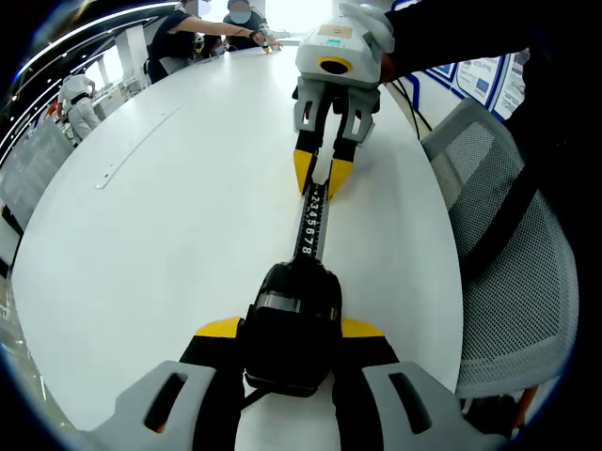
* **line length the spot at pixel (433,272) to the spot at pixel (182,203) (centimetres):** 31.1
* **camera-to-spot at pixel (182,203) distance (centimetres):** 22.1
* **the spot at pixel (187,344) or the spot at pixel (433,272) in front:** spot at pixel (187,344)
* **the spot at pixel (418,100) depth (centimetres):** 207.4
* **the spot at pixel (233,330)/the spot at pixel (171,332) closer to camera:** spot at pixel (233,330)
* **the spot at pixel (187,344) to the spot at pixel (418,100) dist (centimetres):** 339.7
